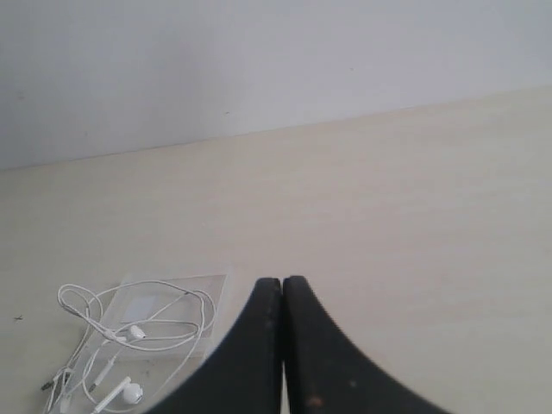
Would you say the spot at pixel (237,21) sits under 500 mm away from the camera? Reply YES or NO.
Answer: NO
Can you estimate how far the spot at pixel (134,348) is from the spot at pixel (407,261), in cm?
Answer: 25.3 cm
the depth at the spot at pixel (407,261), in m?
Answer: 0.397 m
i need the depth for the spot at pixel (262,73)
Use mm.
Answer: 670 mm
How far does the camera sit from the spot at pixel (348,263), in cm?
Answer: 40.9 cm
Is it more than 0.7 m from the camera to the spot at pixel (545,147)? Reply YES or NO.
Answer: NO
